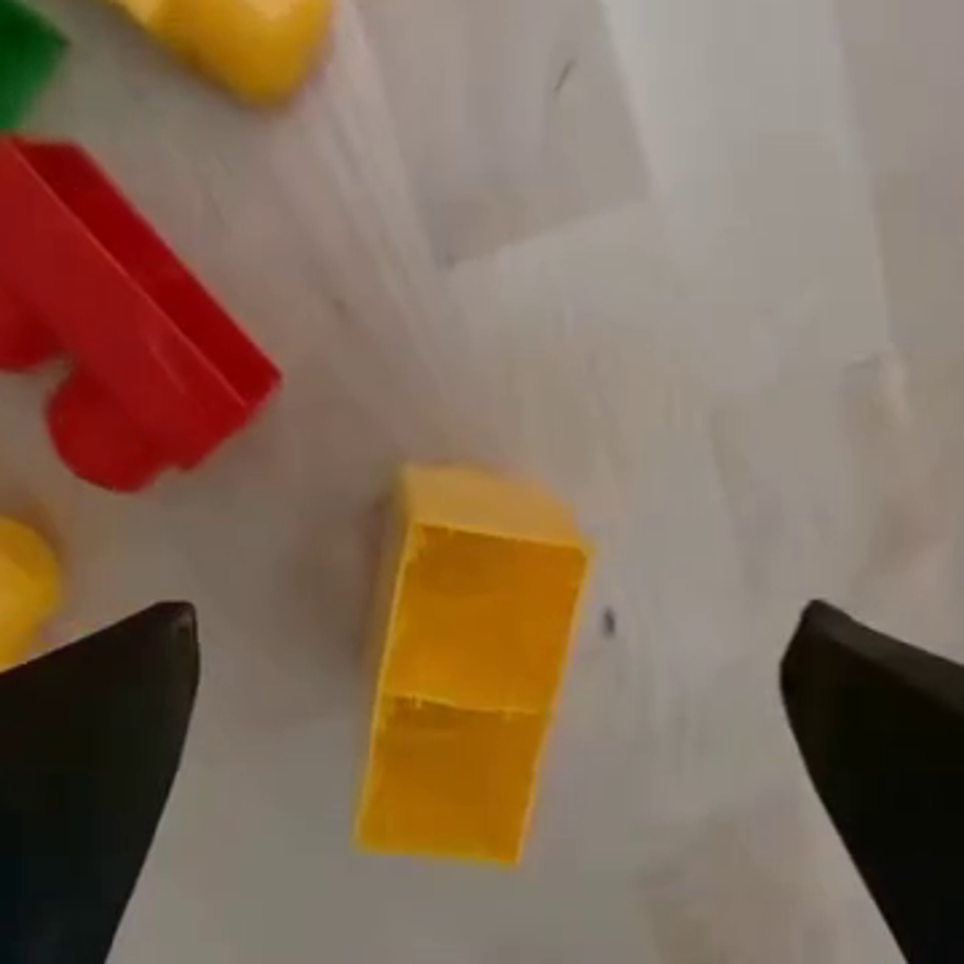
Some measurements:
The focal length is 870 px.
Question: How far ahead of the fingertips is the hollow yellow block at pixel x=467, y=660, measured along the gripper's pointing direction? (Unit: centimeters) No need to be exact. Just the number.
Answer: 4

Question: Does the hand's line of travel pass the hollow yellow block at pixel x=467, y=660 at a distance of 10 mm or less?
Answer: No

